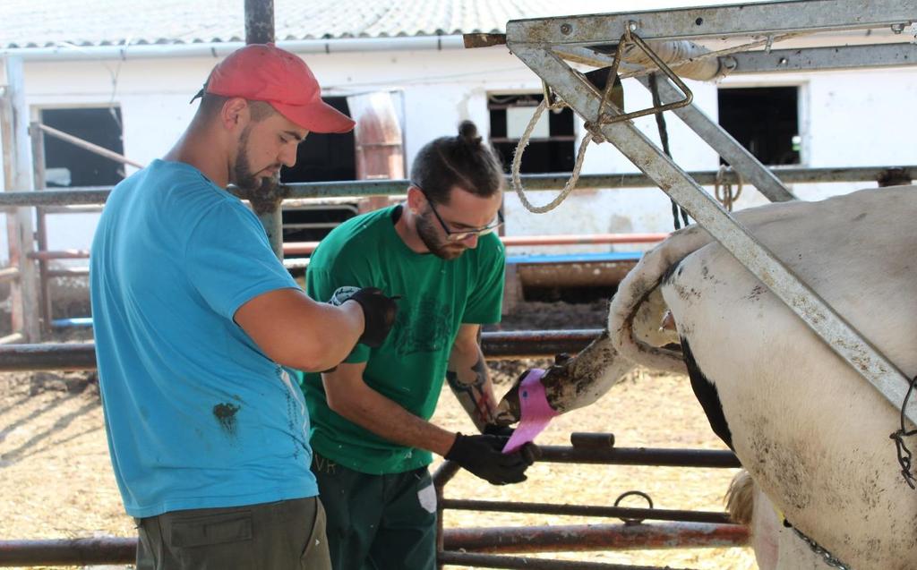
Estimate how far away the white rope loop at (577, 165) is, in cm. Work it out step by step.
Opposite edges: (566, 105), (520, 202)
True size ≈ 19.6 cm
Size in pixels = √((566 − 520)² + (202 − 105)²) = 107 px
Focal length ≈ 950 px
Depth = focal length × true size / size in pixels = 950 × 19.6 / 107 = 174.0 cm
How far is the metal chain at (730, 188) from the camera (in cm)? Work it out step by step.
Opposite edges: (728, 165), (728, 211)
True size ≈ 13.0 cm
Size in pixels = 211 − 165 = 46 px
Depth = focal length × true size / size in pixels = 950 × 13.0 / 46 = 268.5 cm
